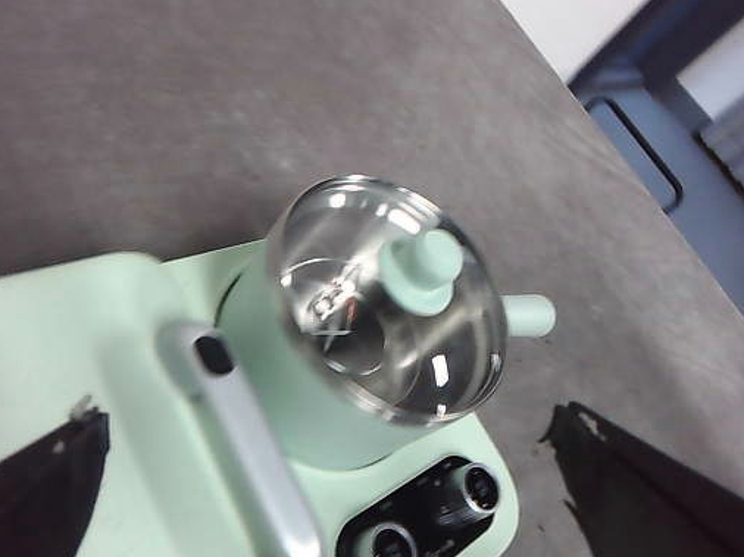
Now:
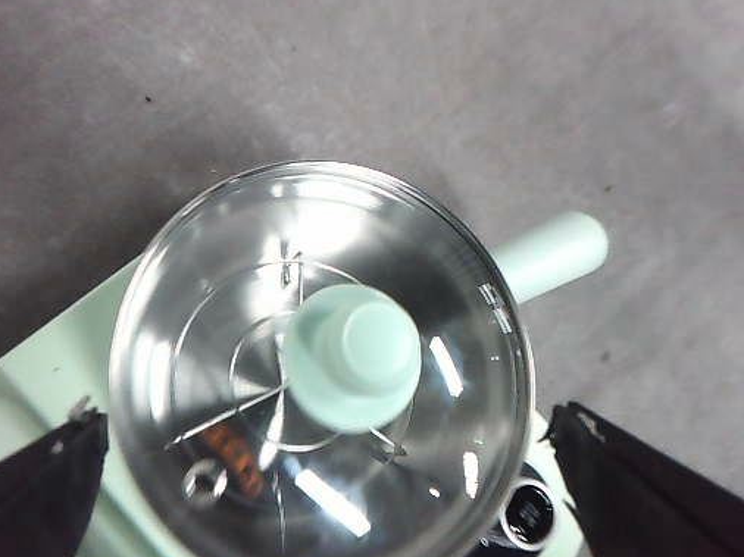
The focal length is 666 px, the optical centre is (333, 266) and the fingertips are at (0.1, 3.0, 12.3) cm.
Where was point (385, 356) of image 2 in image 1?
[443, 260]
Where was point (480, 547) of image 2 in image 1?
[440, 507]
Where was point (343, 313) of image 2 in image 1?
[422, 236]
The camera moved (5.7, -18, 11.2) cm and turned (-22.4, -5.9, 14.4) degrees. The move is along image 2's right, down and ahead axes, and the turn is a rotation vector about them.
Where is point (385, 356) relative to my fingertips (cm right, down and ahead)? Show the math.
In image 1: (443, 260)
Lens distortion: small
Without the rotation = (443, 260) rotated by (22.4, 5.9, -14.4) degrees = (488, -58)
Parallax in y = -58 - 356 = -414 px
Pixels from centre = -58 - 266 = -324 px
Depth = (focal length · move down - pixels from centre · move ahead) / parallax = (666 · (-18) - (-324) · 11.2) / (-414) = (-11988 - (-3628.8)) / (-414) = -8359.2 / (-414) = 20.2 cm
Right of the camera = (x - centre x) · depth / focal length = (385 - 333) · 20.2 / 666 = 1.6 cm
Down from the camera = (y - centre y) · depth / focal length = (356 - 266) · 20.2 / 666 = 2.7 cm
Offset = (right, down, depth) - fingertips = (1.6, 2.7, 20.2) - (0.1, 3.0, 12.3) = (1.5, -0.3, 7.9) cm
If I closed now, would that point be between the fingertips? no
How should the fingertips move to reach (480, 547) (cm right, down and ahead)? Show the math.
In image 1: (440, 507)
Lens distortion: small
Without the rotation = (440, 507) rotated by (22.4, 5.9, -14.4) degrees = (528, 200)
Parallax in y = 200 - 547 = -347 px
Pixels from centre = 200 - 266 = -66 px
Depth = (focal length · move down - pixels from centre · move ahead) / parallax = (666 · (-18) - (-66) · 11.2) / (-347) = (-11988 - (-739.2)) / (-347) = -11248.8 / (-347) = 32.4 cm
Right of the camera = (x - centre x) · depth / focal length = (480 - 333) · 32.4 / 666 = 7.2 cm
Down from the camera = (y - centre y) · depth / focal length = (547 - 266) · 32.4 / 666 = 13.7 cm
Offset = (right, down, depth) - fingertips = (7.2, 13.7, 32.4) - (0.1, 3.0, 12.3) = (7.1, 10.7, 20.1) cm
If I closed now, would that point be between the fingertips? no
